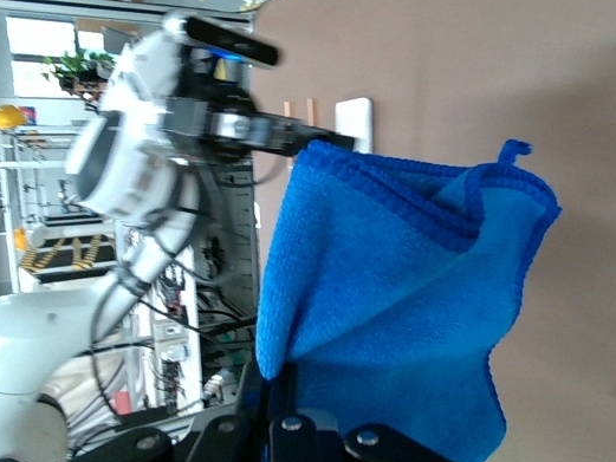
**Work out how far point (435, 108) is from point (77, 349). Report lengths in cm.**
57.8cm.

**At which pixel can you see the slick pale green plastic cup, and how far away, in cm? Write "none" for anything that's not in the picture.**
none

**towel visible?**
Yes.

